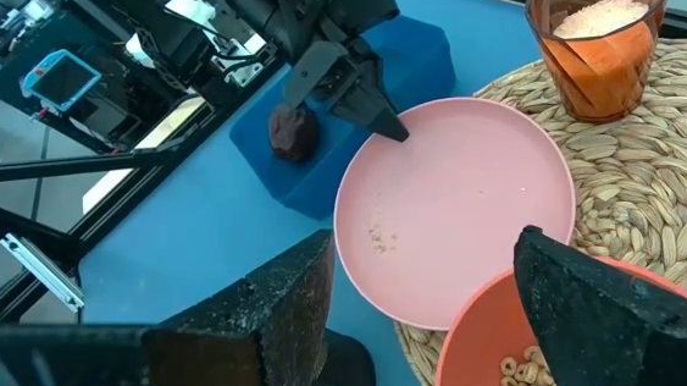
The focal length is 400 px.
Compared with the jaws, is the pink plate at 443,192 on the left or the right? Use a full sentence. In this image, the pink plate at 443,192 sits on the gripper's right.
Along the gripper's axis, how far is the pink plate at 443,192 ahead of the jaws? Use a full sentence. Moving straight along its axis, the tool tip reaches the level of the pink plate at 443,192 after 242 mm.
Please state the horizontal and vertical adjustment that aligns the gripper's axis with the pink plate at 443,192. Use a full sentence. To center the pink plate at 443,192 on the tool axis, the gripper moves 44 mm right and 87 mm down.
